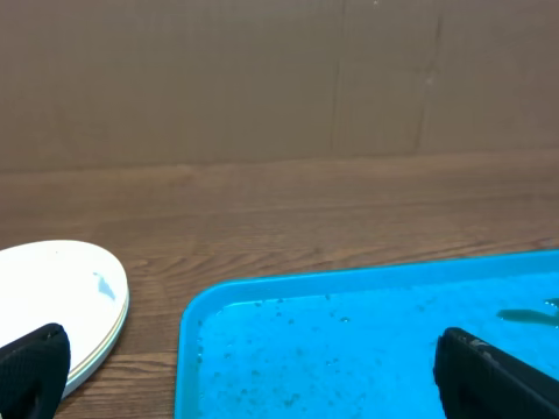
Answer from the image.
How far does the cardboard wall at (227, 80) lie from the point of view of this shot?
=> Roughly 55.2 cm.
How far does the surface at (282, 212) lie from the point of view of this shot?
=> Roughly 47.3 cm.
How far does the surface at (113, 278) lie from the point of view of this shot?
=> Roughly 31.6 cm.
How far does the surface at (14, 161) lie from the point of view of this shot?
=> Roughly 56.6 cm.
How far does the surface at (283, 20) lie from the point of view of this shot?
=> Roughly 52.4 cm.
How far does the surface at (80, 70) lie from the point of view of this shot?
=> Roughly 51.7 cm.
